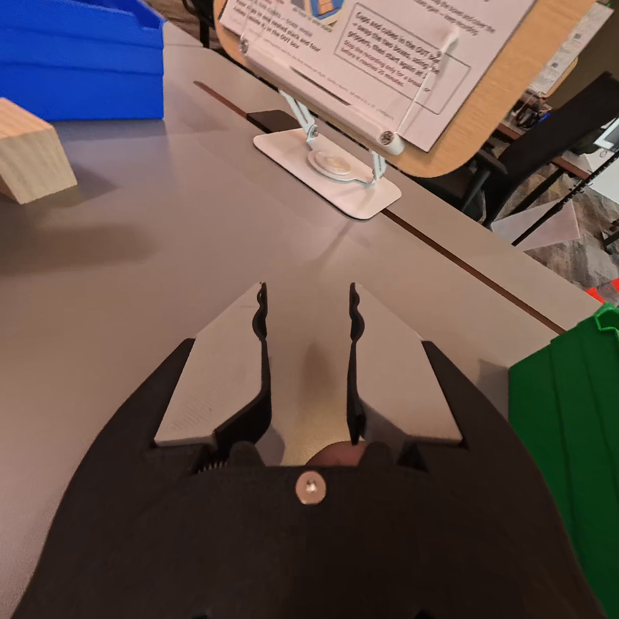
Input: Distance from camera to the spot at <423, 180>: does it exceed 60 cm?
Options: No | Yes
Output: Yes
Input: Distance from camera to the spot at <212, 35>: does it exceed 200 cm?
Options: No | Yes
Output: Yes
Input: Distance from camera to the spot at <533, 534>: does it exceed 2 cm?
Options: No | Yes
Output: Yes
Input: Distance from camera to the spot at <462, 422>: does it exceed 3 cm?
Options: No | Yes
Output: Yes
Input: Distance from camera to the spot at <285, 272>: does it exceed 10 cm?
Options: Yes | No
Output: Yes
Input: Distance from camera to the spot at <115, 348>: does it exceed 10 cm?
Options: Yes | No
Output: Yes
